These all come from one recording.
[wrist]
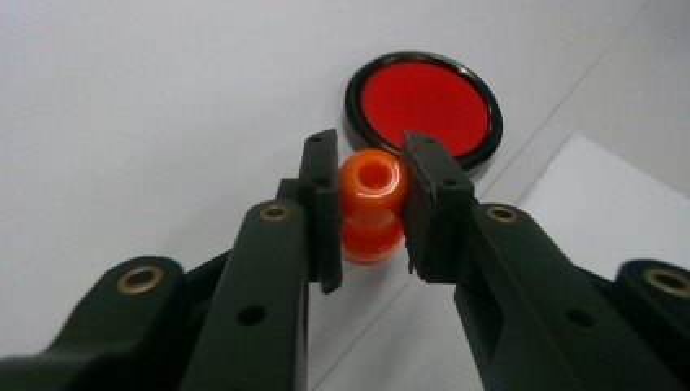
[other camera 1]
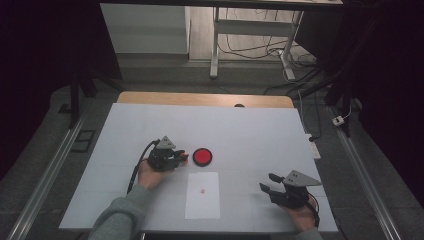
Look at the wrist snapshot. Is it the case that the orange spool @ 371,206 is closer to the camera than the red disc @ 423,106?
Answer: yes
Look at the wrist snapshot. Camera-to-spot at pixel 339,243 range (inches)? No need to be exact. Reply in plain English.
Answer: The camera is separated from the spot at pixel 339,243 by 3 inches.
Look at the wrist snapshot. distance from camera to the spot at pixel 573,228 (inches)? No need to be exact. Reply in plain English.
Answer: The distance between the lens and the spot at pixel 573,228 is 6 inches.
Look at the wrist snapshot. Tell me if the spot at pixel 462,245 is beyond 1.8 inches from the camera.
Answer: yes
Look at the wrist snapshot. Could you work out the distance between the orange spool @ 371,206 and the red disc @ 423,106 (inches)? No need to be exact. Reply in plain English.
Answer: The orange spool @ 371,206 and the red disc @ 423,106 are 3 inches apart.
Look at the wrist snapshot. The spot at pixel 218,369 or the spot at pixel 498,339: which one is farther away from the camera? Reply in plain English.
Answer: When the spot at pixel 218,369 and the spot at pixel 498,339 are compared by camera distance, the farther is the spot at pixel 498,339.
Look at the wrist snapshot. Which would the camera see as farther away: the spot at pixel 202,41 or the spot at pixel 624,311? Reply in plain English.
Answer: Between the spot at pixel 202,41 and the spot at pixel 624,311, the greater distance from the camera belongs to the spot at pixel 202,41.
